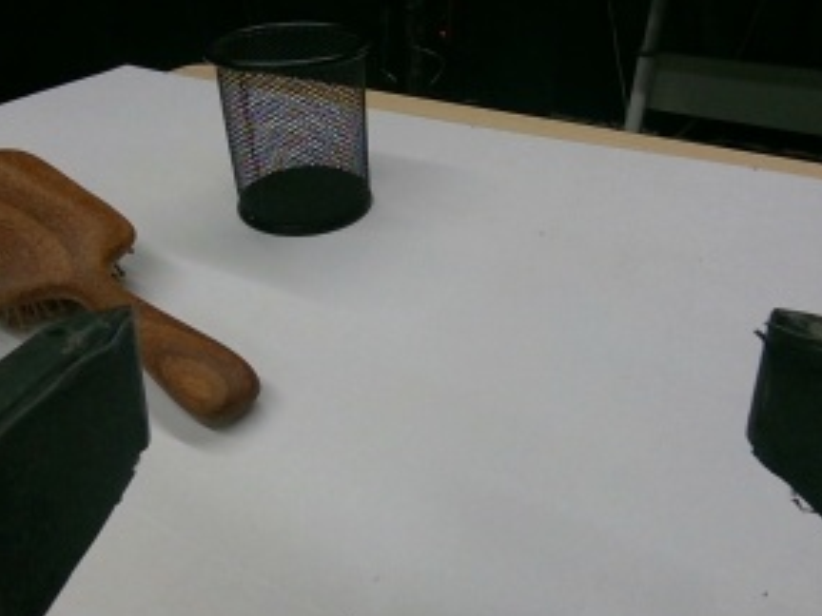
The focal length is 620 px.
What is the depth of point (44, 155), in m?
0.459
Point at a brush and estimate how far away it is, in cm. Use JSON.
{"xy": [47, 263], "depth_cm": 27.0}
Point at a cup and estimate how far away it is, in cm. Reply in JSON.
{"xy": [295, 124], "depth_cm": 31.9}
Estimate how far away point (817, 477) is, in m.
0.074
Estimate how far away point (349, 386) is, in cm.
25.5
